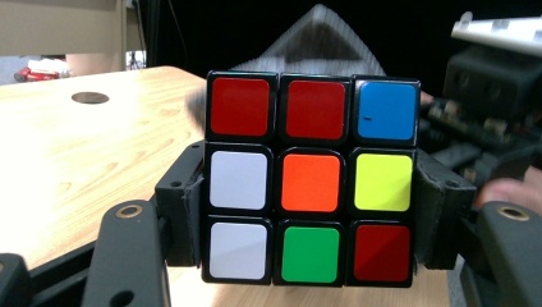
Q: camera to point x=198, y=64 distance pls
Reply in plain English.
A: 1.415 m or so.
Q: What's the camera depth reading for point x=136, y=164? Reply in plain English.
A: It's roughly 0.309 m from the lens.
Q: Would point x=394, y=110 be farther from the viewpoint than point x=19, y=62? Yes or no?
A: no
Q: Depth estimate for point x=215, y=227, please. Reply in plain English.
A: Point x=215, y=227 sits about 0.084 m away.
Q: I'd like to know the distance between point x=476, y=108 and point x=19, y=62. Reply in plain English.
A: Somewhere around 2.354 m.
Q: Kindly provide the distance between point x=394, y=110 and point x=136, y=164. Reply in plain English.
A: Approximately 0.296 m.
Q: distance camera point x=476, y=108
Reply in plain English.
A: Looks like 0.174 m.
